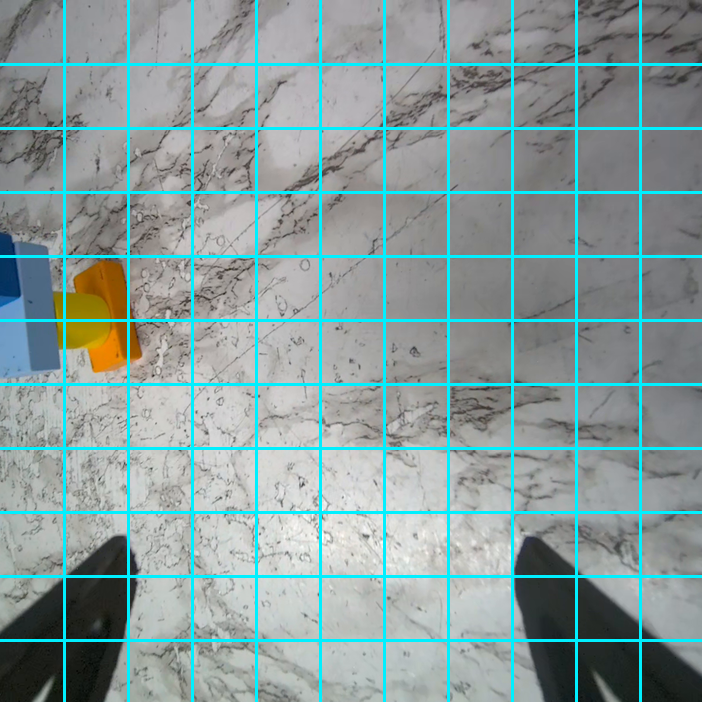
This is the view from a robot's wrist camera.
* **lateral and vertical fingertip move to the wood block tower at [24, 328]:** Left 0.142 m, up 0.007 m.
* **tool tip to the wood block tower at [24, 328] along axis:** 0.109 m.
